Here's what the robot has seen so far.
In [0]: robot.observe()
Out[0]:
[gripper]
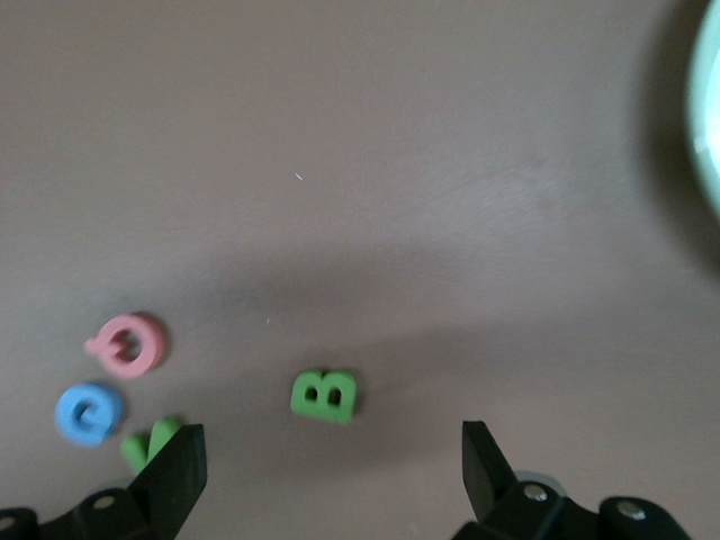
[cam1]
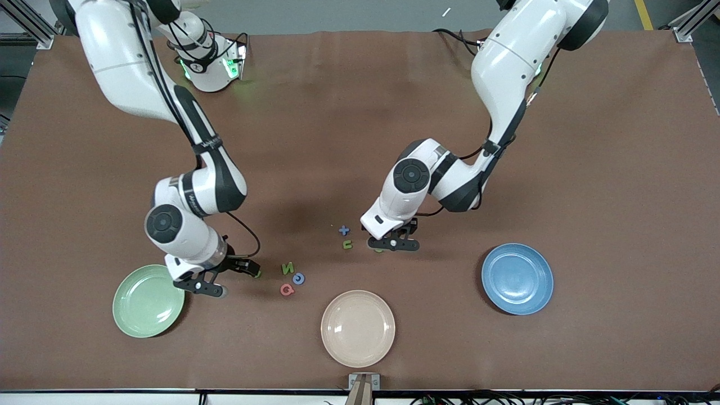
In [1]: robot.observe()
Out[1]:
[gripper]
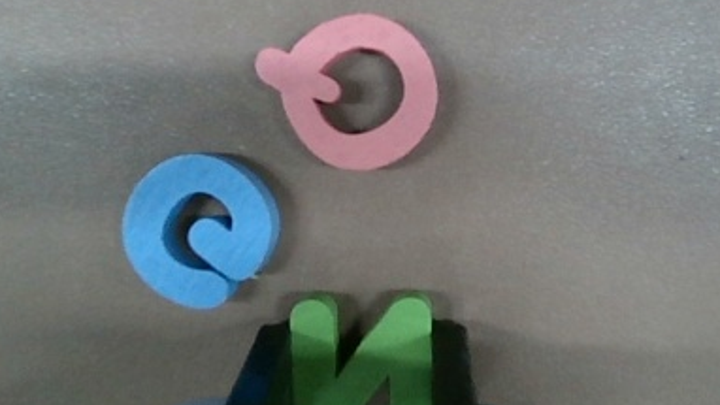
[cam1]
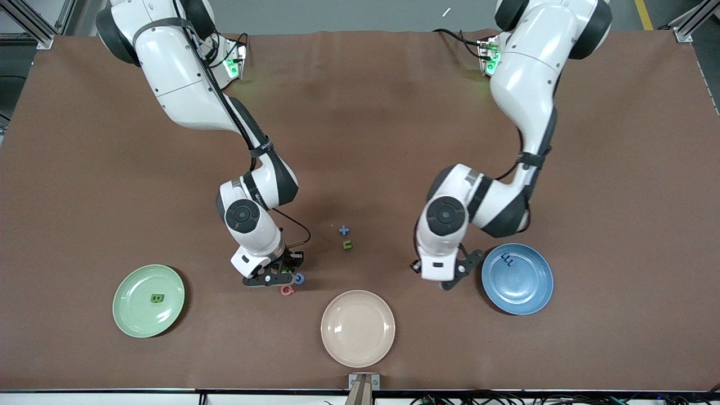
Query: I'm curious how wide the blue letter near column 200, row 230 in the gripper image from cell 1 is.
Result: Approx. 33 mm.
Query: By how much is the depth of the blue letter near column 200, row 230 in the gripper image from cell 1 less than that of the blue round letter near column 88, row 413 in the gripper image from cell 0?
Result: 76 mm.
